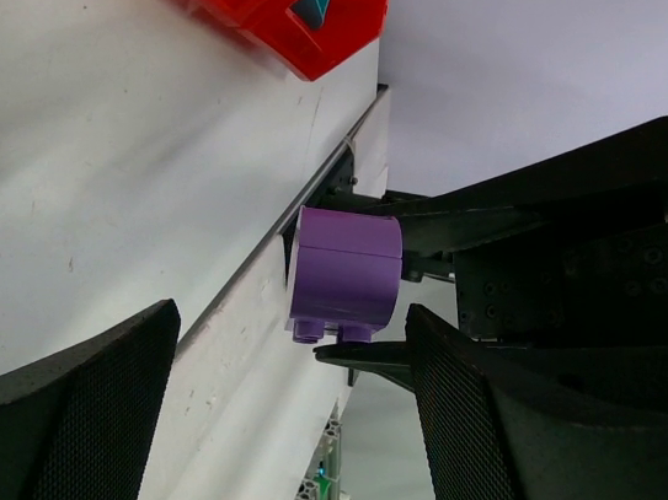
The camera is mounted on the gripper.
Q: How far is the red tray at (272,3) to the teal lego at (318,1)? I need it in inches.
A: approximately 2.9 inches
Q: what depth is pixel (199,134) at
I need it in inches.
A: approximately 11.6 inches
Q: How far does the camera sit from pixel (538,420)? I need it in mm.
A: approximately 67 millimeters
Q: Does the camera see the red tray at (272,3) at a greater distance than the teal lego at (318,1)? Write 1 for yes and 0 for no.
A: 0
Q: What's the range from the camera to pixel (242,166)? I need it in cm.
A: approximately 35.7 centimeters
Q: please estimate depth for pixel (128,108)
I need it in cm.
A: approximately 23.1 centimeters
